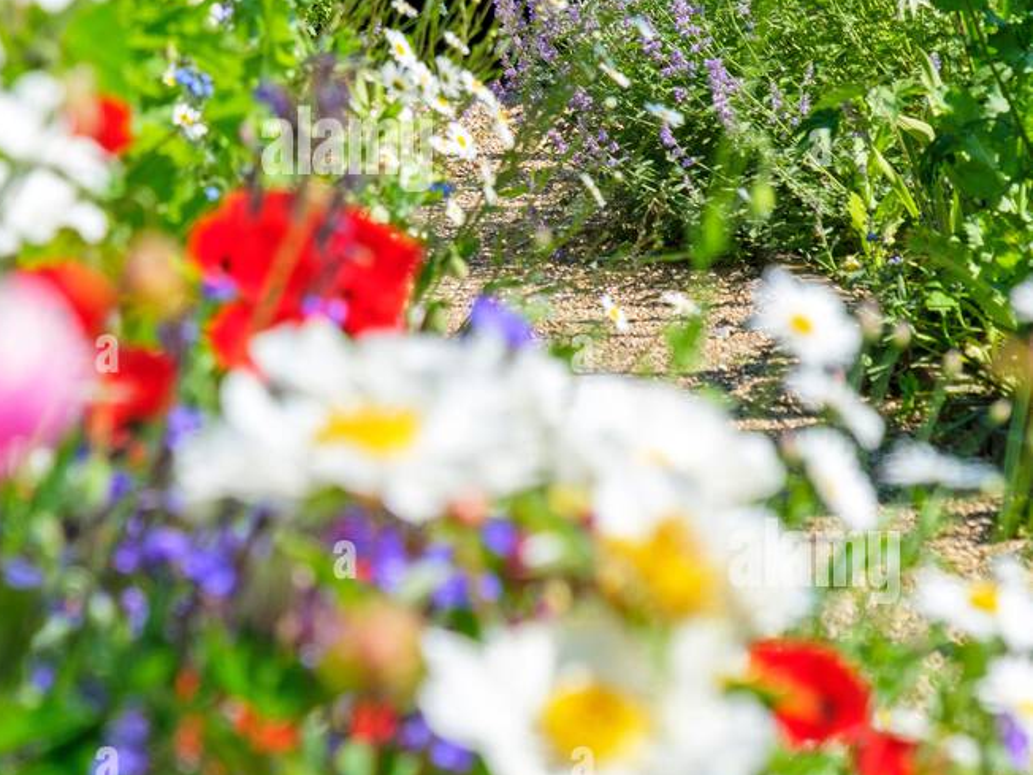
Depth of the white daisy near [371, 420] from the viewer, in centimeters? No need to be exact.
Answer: Roughly 87 centimeters
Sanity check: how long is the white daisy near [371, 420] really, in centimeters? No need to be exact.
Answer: Roughly 10 centimeters
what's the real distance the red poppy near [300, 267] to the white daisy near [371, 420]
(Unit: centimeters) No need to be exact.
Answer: Roughly 18 centimeters
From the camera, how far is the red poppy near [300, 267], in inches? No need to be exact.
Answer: Roughly 41 inches
